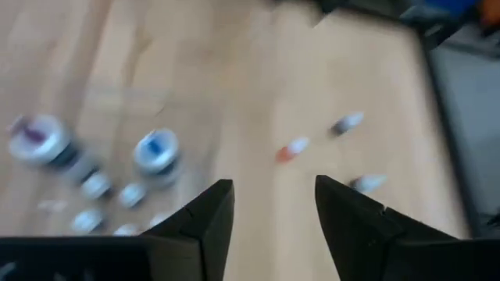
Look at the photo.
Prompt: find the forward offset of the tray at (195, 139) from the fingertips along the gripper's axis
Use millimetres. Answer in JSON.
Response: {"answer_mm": 188}

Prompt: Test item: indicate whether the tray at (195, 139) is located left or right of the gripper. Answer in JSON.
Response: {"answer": "left"}

